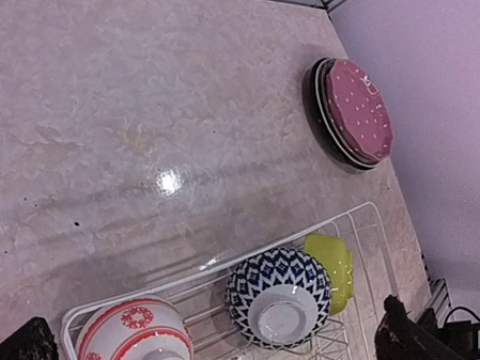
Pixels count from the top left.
- Moving forward 3 inches, would the gripper's fingertips stop short of the red-patterned bowl seen at (x=134, y=349)? Answer yes or no.
= yes
- State whether the red-patterned bowl seen at (x=134, y=349) lies to the right or left of the lime-green bowl seen at (x=335, y=262) as seen in the image.
= left
- Camera-relative depth: does the red-patterned bowl seen at (x=134, y=349) move closer or farther to get to the lime-green bowl seen at (x=335, y=262)?
= farther
- Relative to the red-patterned bowl seen at (x=134, y=349), where is the black-and-white bowl seen at (x=278, y=293) along the camera's left/right, up/down and forward/back axes? Answer in inches. A rough figure will do. Count right and down and forward as positive.
= [5, -1, 3]
- Which direction on screen, down or up, brings the red-patterned bowl seen at (x=134, y=349) to the lime-green bowl seen at (x=335, y=262)?
= up
